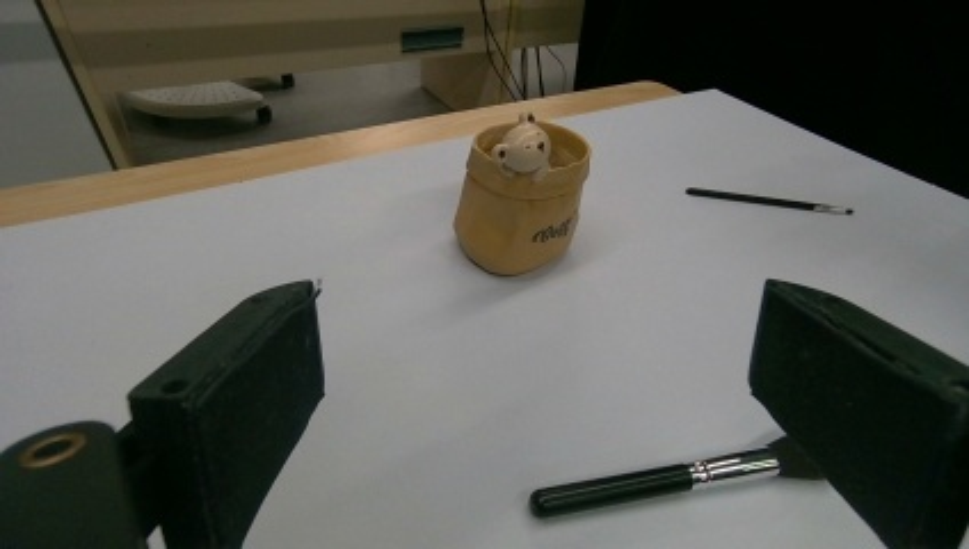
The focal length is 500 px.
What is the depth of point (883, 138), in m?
1.02
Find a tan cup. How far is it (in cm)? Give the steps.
Position in the image: (515, 220)
Opposite edges: (464, 185), (576, 210)
Span in the image = √((576 - 464)² + (210 - 185)²) = 115 px
Actual span ≈ 7.3 cm
Distance from the camera = focal length · actual span / span in the image = 500 · 7.3 / 115 = 31.7 cm
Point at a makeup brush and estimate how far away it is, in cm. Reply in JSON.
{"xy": [778, 460], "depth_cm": 23.0}
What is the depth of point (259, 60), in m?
1.31
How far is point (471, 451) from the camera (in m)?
0.23
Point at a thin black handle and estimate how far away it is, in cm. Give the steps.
Position in the image: (631, 486)
Opposite edges: (530, 505), (690, 475)
Span in the image = √((690 - 530)² + (505 - 475)²) = 163 px
Actual span ≈ 7.4 cm
Distance from the camera = focal length · actual span / span in the image = 500 · 7.4 / 163 = 22.7 cm
